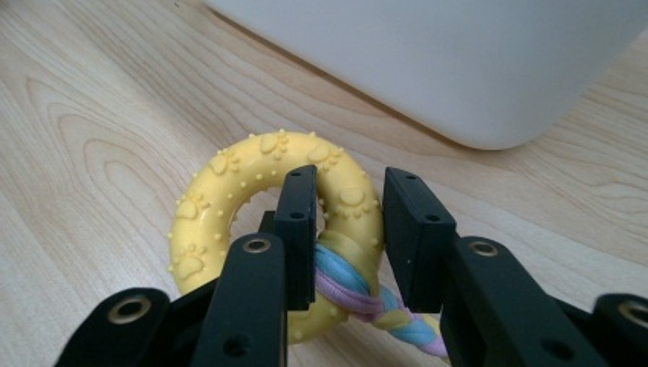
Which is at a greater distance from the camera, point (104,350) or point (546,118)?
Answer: Point (546,118).
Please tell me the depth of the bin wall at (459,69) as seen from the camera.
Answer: Approx. 12.8 centimetres.
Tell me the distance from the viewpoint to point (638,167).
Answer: Approx. 16.0 centimetres.
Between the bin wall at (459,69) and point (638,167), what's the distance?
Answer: Approx. 11.1 centimetres.
